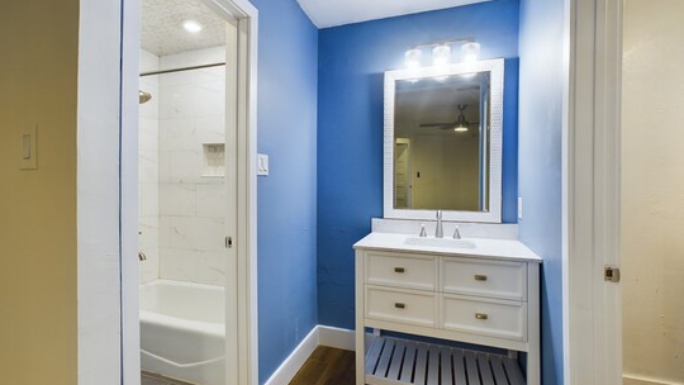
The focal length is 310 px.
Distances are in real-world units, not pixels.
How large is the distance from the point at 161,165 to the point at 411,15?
7.52ft

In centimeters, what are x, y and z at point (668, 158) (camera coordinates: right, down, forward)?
(165, -17, 173)

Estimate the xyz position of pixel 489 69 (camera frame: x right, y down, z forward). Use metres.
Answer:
(0.90, -0.77, 2.00)

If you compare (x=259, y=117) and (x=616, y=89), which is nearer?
(x=616, y=89)

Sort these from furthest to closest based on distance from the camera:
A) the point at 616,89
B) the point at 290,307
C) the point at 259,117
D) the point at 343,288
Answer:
the point at 343,288
the point at 290,307
the point at 259,117
the point at 616,89

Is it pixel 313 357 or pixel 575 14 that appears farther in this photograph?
pixel 313 357

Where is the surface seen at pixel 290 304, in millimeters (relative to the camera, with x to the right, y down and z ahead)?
(-321, 678, 1876)

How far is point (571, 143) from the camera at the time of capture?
1142 mm

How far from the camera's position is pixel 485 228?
2.01 m

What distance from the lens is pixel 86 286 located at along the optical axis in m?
0.72

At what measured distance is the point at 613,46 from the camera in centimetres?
110

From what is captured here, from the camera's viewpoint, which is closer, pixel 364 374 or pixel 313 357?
pixel 364 374

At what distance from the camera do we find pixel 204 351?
5.79ft

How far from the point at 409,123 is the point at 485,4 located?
847 millimetres

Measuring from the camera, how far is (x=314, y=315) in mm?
2233

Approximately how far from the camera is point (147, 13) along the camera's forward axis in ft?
6.43

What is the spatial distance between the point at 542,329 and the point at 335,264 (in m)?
1.23

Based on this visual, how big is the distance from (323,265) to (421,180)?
910 millimetres

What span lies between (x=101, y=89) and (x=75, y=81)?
0.20ft

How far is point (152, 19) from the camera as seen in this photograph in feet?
6.69

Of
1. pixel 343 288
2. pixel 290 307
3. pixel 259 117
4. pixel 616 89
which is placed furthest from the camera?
pixel 343 288

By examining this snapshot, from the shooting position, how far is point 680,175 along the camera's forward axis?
5.63 ft

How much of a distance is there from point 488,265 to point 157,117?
2.71 metres
